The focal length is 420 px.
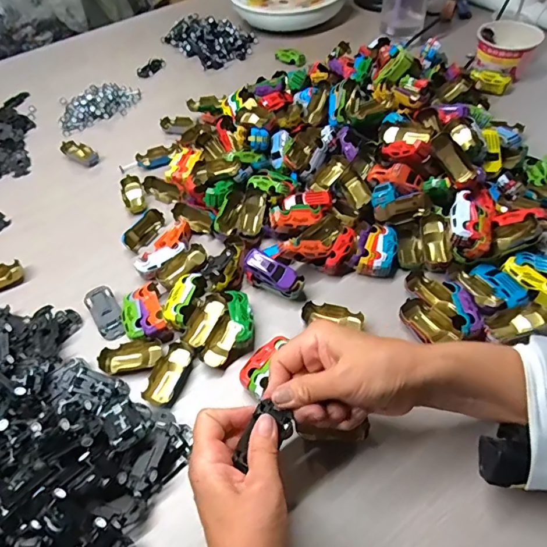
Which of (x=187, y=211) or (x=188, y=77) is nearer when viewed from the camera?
(x=187, y=211)

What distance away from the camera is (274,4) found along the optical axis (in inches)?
34.31

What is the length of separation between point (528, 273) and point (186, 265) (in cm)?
37.7

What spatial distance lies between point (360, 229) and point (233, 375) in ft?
0.754

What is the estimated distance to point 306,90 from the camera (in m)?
0.649

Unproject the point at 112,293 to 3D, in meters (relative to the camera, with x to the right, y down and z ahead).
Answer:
(-0.185, 0.023, 0.485)

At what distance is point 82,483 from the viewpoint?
331mm

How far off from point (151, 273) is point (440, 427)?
34.2 cm

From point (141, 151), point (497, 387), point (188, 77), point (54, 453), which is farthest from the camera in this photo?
point (188, 77)

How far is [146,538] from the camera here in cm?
34.4

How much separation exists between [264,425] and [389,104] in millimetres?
471

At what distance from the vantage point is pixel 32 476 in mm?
338

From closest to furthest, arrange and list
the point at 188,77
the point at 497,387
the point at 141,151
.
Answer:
the point at 497,387 → the point at 141,151 → the point at 188,77

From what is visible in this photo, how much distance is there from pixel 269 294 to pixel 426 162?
0.808ft

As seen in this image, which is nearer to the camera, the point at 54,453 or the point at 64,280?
the point at 54,453

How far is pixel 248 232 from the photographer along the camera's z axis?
0.533 metres

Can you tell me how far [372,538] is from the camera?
34.0 cm

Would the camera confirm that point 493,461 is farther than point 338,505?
No

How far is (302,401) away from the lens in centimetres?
32.1

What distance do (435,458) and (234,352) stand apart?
0.209 metres

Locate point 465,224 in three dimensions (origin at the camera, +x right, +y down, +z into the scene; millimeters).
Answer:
(207, -53, 456)

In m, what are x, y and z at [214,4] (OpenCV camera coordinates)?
(-0.123, -0.558, 0.877)

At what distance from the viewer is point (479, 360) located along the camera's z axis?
30.3 centimetres
